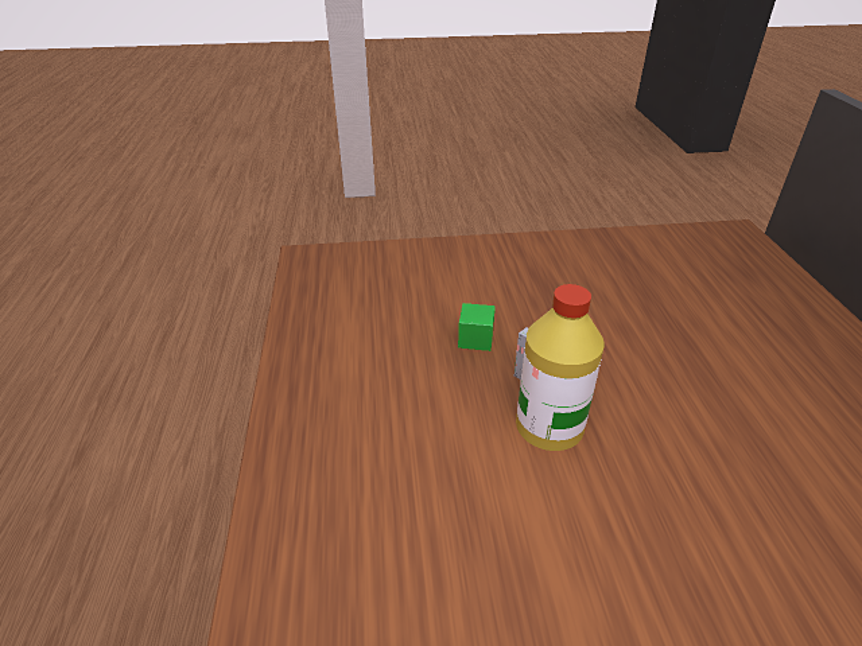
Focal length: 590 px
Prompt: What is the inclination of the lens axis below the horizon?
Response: 38 degrees

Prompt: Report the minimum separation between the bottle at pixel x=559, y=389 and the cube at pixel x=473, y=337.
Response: 3.4 in

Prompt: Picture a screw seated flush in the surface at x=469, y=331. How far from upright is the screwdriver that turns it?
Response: 90 degrees

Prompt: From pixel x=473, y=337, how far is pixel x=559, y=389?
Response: 6.7 in

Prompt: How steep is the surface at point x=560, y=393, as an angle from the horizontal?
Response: 90 degrees

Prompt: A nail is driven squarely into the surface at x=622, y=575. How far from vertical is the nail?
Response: 0 degrees

